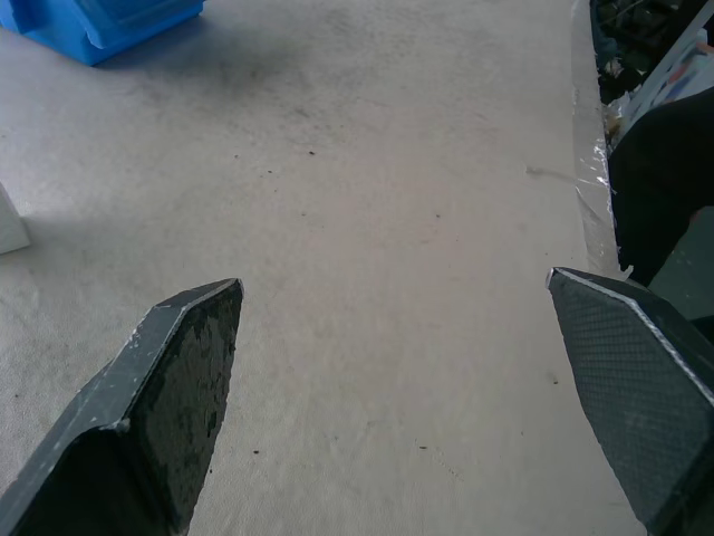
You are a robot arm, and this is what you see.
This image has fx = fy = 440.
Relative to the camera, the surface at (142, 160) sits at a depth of 19.7 centimetres.
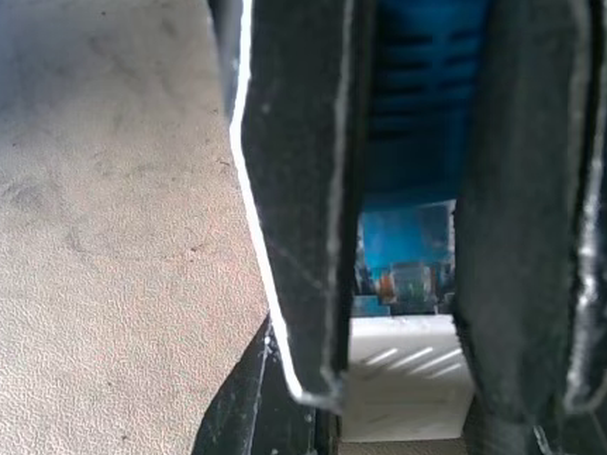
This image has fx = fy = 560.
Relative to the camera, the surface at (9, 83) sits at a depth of 15.9 centimetres.
